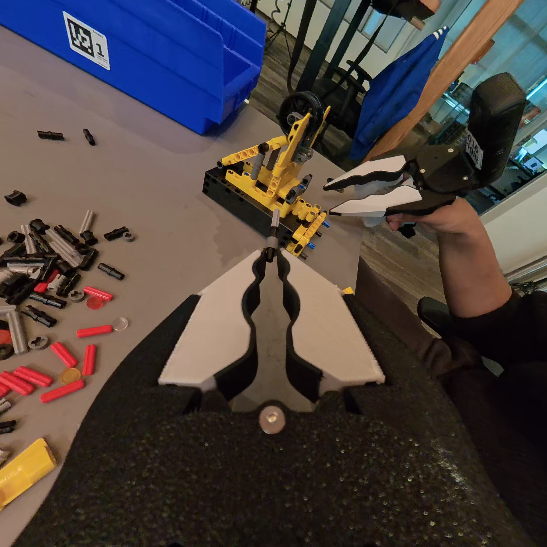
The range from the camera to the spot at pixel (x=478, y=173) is 10.2 inches.
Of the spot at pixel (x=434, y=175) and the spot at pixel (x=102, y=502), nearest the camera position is the spot at pixel (x=102, y=502).
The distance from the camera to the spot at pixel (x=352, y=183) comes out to 12.0 inches.
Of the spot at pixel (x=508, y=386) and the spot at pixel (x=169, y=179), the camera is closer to the spot at pixel (x=169, y=179).
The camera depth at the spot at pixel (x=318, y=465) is 1.8 inches.
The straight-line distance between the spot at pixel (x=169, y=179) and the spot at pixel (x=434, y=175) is 11.7 inches.
